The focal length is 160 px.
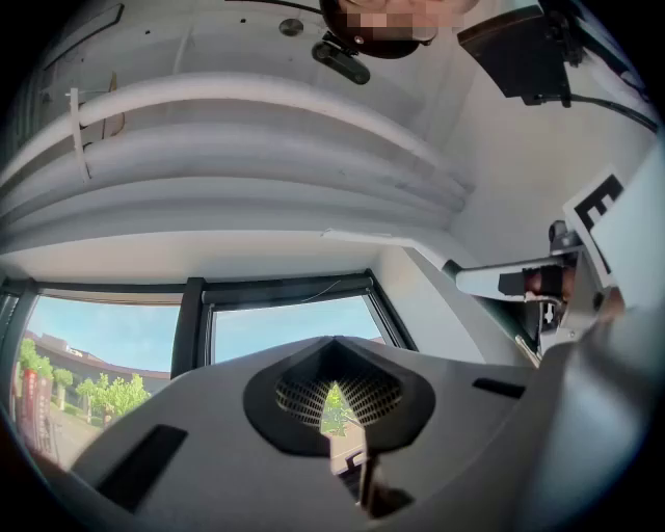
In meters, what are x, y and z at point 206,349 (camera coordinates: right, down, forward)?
(-0.432, 0.295, 0.407)

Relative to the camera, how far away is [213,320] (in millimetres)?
534

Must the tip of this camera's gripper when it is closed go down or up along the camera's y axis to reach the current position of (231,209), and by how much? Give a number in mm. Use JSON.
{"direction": "up", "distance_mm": 242}

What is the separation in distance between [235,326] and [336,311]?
538 millimetres

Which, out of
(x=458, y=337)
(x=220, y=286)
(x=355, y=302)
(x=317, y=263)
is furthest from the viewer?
(x=355, y=302)

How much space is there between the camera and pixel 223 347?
0.52 metres

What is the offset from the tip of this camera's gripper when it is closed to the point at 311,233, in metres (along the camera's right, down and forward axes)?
(-0.092, -0.167, 0.475)

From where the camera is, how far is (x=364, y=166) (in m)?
0.58

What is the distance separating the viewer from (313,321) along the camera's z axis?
2.612 feet

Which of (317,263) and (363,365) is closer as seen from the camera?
(363,365)

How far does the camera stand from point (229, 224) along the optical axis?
45.4 cm

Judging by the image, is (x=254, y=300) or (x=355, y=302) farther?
(x=355, y=302)

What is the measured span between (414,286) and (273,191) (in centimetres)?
70.4

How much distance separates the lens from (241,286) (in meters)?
0.61

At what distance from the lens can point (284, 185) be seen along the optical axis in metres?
0.56

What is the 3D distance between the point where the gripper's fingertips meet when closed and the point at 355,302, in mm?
905

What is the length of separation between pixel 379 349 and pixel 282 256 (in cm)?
61.7

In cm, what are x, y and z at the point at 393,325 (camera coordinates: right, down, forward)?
(28.9, 30.2, 70.1)

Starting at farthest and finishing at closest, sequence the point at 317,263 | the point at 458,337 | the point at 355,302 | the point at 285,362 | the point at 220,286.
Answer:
1. the point at 355,302
2. the point at 317,263
3. the point at 220,286
4. the point at 458,337
5. the point at 285,362

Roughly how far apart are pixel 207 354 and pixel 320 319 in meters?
0.55

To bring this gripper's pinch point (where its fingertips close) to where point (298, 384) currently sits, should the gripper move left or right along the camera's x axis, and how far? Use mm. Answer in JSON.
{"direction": "left", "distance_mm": 27}

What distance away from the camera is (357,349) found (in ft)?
0.28

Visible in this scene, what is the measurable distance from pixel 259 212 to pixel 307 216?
180 mm

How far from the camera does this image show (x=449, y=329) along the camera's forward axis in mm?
498

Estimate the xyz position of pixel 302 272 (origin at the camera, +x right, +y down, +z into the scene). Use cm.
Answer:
(-15.4, 4.8, 78.1)

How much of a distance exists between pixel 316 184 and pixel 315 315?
25.66 inches

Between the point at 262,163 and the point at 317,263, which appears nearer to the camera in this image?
the point at 262,163
